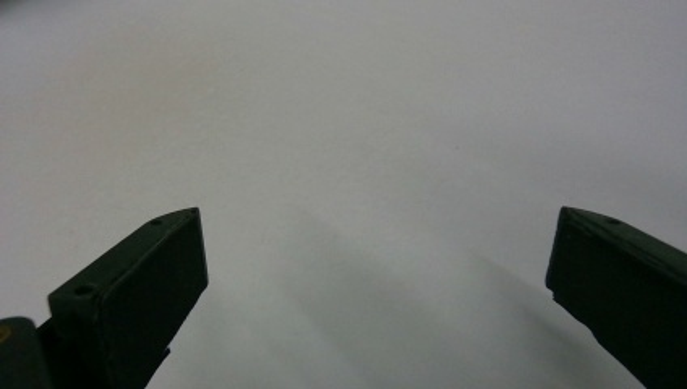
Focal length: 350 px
Depth of the surface at (x=482, y=172) from the viewer? Use millimetres. Roughly is fine. Reply in plain English.
Answer: The depth is 140 millimetres.
Next, the distance between the surface at (x=245, y=130) and the surface at (x=83, y=46). Use millimetres. Roughly is fine. Reply in plain English.
Answer: Looks like 186 millimetres.
Is the surface at (x=245, y=130) nearer to the point the photo was taken from than the surface at (x=83, y=46)? Reply YES or NO.
Answer: YES
The surface at (x=391, y=33) and the surface at (x=68, y=316): which of them is farther from the lens? Reply in plain English.
Answer: the surface at (x=391, y=33)
What distance separates the surface at (x=310, y=99) from the camera? Use millimetres. Roughly is fine. Reply in plain English.
Answer: Roughly 183 millimetres.
Depth estimate for the surface at (x=417, y=334), please. Use millimetres. Roughly is fine. Reply in plain English.
Answer: I'd estimate 110 millimetres.
The surface at (x=391, y=33) is how far from the surface at (x=310, y=99)? Use millimetres. Roughly is fine. Reply in plain English.
Answer: About 68 millimetres.
